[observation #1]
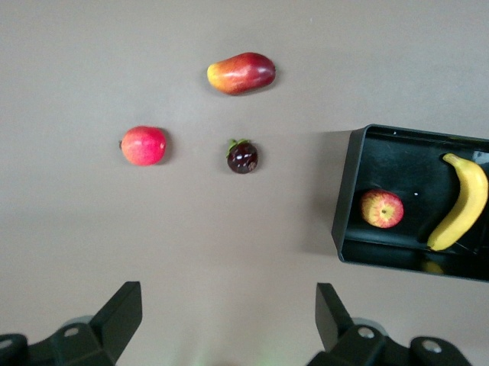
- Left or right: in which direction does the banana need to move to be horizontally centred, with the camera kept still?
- left
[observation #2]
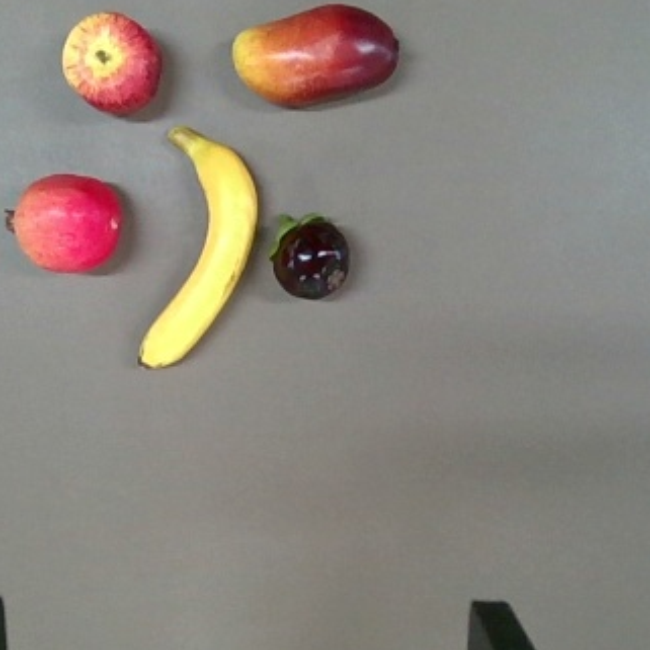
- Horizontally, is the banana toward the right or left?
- left
